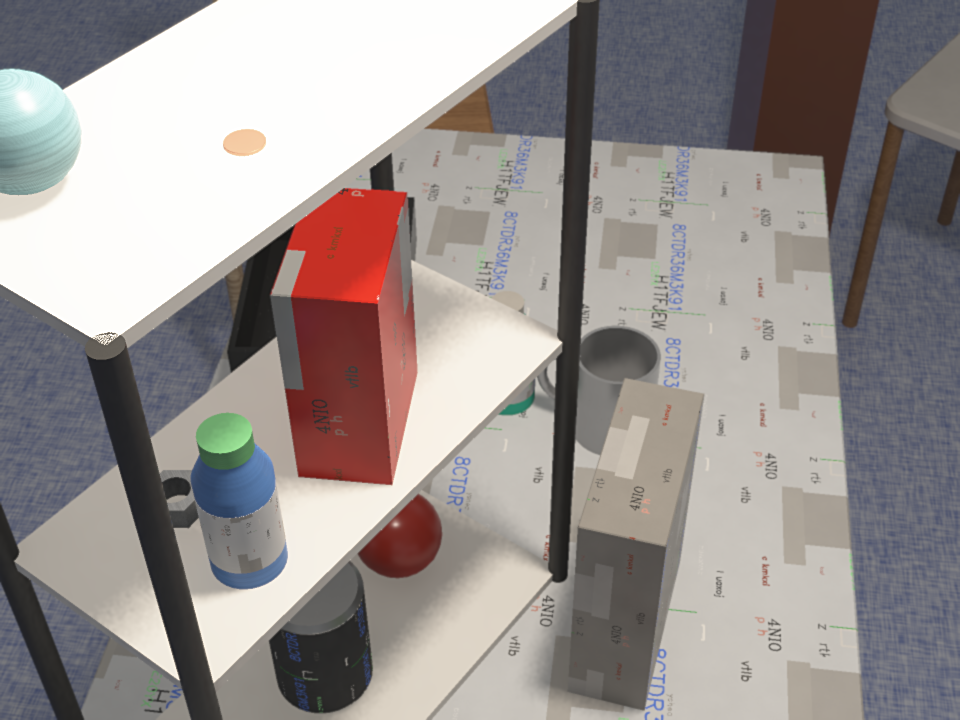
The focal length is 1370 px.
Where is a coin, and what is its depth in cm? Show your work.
Location: (244, 142)
Edge pixels: (223, 142), (266, 142)
Size in pixels = 266 − 223 = 43 px
Real size ≈ 2.1 cm
Depth = focal length × real size ÷ size in pixels = 1370 × 2.1 ÷ 43 = 66.9 cm
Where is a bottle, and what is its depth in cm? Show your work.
Location: (238, 504)
Edge pixels: (197, 509), (277, 491)
Size in pixels = √((277 − 197)² + (509 − 491)²) = 82 px
Real size ≈ 4.4 cm
Depth = focal length × real size ÷ size in pixels = 1370 × 4.4 ÷ 82 = 73.5 cm
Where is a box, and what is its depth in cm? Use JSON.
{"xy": [348, 335], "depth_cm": 76.6}
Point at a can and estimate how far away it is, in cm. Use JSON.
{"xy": [326, 647], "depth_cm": 97.1}
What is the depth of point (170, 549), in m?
0.648
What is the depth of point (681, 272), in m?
1.414
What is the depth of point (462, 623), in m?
1.090
